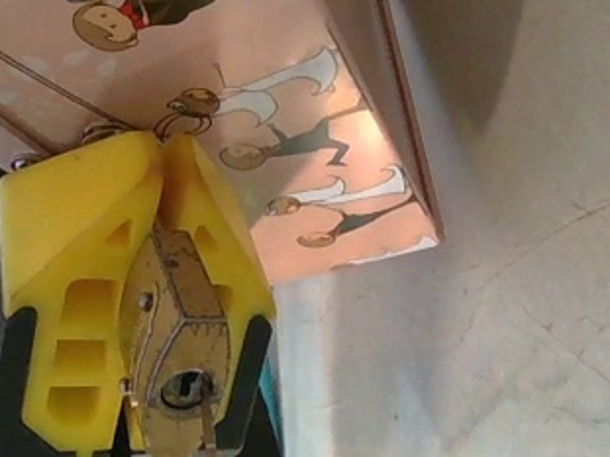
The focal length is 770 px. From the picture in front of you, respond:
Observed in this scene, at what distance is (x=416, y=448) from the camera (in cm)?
33.4

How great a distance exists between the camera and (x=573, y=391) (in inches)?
8.75

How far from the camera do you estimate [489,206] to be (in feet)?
0.85

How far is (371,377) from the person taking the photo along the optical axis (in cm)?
38.2

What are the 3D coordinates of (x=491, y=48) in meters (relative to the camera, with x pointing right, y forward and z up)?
(0.057, 0.247, 0.056)

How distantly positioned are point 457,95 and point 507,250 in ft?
0.19

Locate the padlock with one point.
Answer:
(179,342)

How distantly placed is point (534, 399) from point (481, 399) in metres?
0.04

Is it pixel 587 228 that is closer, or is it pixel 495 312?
pixel 587 228

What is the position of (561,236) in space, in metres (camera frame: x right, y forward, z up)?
(0.069, 0.221, -0.002)

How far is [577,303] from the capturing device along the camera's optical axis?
21.6 centimetres

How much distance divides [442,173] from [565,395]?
94 millimetres

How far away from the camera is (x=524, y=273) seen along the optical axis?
0.24 meters

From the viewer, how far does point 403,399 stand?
34.4cm

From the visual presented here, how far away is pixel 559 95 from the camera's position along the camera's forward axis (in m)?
0.21

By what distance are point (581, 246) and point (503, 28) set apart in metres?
0.07

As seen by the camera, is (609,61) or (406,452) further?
(406,452)

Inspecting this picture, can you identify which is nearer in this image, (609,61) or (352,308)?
(609,61)
